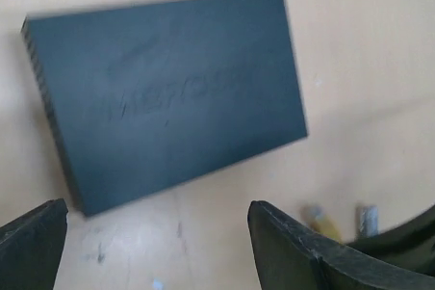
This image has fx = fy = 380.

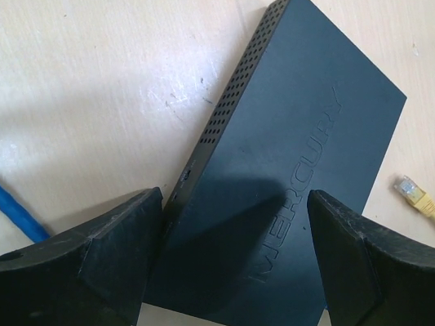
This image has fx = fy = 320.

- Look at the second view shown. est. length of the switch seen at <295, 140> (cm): 15.4
